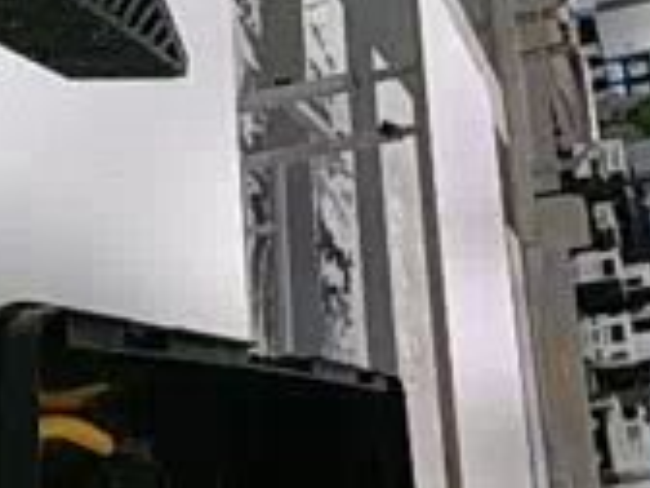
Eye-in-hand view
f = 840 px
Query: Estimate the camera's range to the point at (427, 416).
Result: 143.4 in
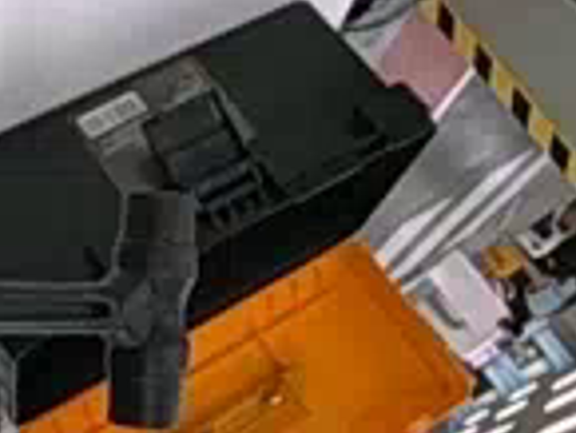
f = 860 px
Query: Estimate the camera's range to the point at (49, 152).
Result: 22.2 in
